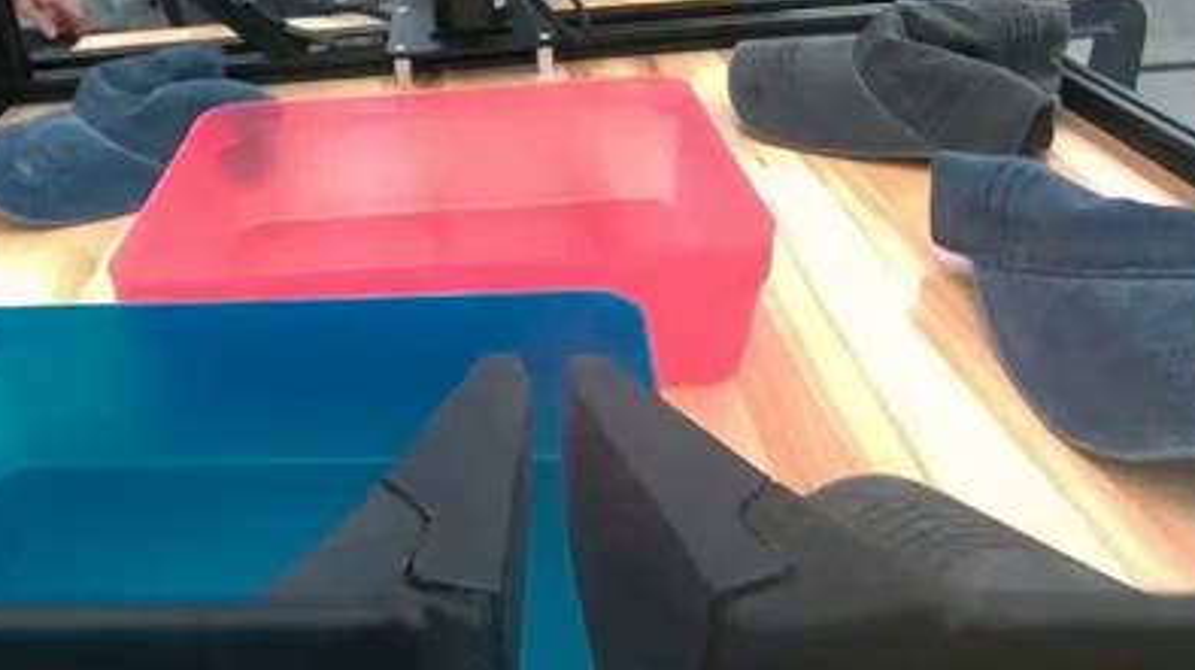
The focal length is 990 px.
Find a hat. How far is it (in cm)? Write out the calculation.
Position in the image: (920, 89)
Edge pixels: (732, 80), (1060, 80)
Span in pixels = 1060 − 732 = 328 px
Physical span ≈ 19.2 cm
Distance from the camera = focal length × physical span ÷ span in pixels = 990 × 19.2 ÷ 328 = 58.0 cm
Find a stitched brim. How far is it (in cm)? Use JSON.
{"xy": [1175, 371], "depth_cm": 33.0}
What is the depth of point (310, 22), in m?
0.859
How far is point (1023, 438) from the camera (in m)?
0.359
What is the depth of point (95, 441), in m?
0.370
